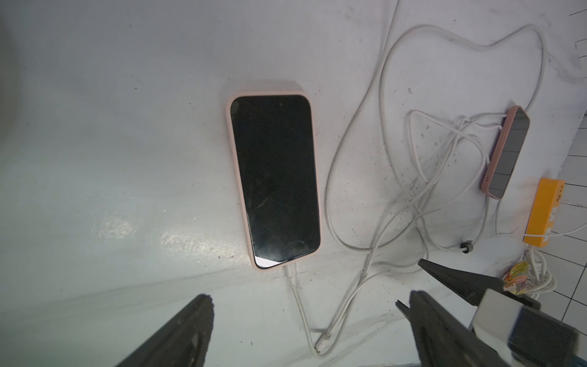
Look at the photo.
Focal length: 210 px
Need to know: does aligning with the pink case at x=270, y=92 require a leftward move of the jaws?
Yes
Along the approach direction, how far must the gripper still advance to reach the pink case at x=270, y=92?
About 4.8 in, forward only.
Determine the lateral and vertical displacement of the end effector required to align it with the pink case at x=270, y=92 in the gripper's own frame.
Move the gripper 1.1 in left and 2.9 in up.
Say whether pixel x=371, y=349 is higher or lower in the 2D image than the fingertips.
Pixel x=371, y=349 is lower in the 2D image.
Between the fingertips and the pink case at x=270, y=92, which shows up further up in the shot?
In the shot, the pink case at x=270, y=92 appears further up.
